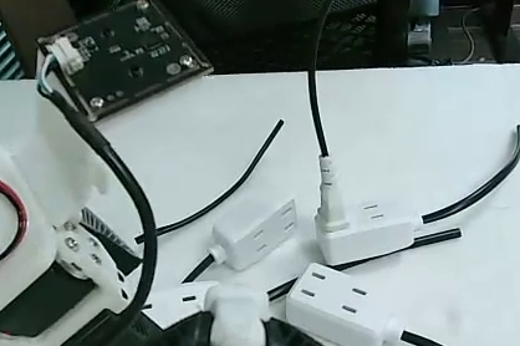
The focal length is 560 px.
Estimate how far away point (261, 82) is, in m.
0.437
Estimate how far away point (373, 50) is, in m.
0.695
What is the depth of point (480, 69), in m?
0.414
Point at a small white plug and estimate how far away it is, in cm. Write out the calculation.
Position in the image: (246, 235)
Endpoints: (214, 259), (291, 200)
Apparent size = sqrt((291 - 214)**2 + (259 - 200)**2) = 97 px
True size ~ 5.2 cm
Depth = focal length * true size / apparent size = 560 * 5.2 / 97 = 30.0 cm
